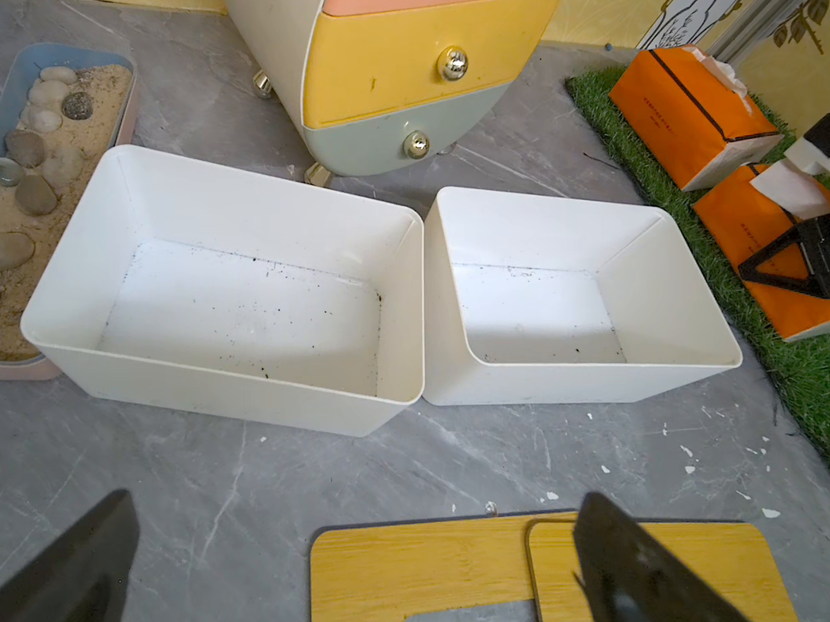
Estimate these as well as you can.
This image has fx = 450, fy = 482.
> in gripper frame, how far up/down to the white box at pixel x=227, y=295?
You'd move 9.4 cm down.
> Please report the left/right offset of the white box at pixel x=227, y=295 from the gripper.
Approximately 9.6 cm to the left.
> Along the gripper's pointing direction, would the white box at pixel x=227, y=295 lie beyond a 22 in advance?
no
